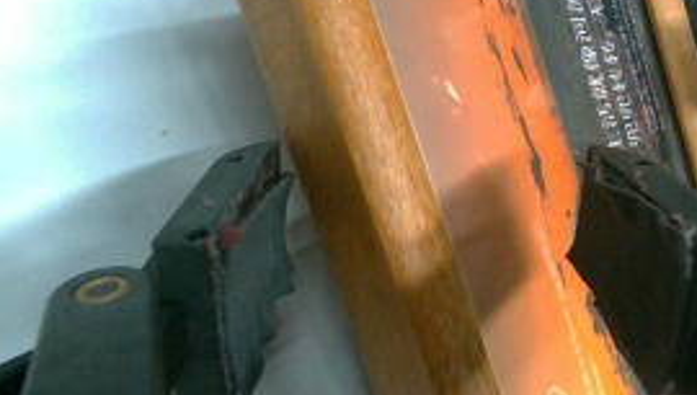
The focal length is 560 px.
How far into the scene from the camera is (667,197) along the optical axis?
0.245 ft

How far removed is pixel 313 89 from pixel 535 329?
0.056 metres

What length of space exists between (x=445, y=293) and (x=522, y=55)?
0.171 feet

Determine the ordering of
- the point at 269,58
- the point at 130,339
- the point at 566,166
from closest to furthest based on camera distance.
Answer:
the point at 130,339 < the point at 269,58 < the point at 566,166

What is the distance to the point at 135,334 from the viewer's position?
6.0cm

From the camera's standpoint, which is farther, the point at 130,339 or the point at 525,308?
the point at 525,308

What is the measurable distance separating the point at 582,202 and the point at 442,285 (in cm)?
3.2

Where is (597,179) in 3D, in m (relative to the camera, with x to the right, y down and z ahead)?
(0.039, -0.003, 0.086)

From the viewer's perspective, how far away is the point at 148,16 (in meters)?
0.127

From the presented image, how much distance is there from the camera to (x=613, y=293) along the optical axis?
0.277ft

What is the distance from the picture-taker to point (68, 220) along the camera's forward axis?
0.108 metres

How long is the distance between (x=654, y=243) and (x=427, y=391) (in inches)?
1.44

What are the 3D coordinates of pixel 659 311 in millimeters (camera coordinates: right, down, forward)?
(42, 15, 73)

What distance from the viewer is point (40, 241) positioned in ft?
0.344

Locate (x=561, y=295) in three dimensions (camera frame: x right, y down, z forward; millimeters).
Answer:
(38, 18, 99)

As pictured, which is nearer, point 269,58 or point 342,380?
point 269,58

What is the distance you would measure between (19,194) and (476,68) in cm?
8.6

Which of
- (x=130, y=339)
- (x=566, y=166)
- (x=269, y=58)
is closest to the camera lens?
(x=130, y=339)

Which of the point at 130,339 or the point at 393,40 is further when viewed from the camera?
the point at 393,40

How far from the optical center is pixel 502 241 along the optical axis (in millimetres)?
94

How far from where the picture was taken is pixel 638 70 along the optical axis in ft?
0.463

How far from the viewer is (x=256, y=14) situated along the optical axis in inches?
3.20

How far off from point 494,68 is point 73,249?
8.4cm
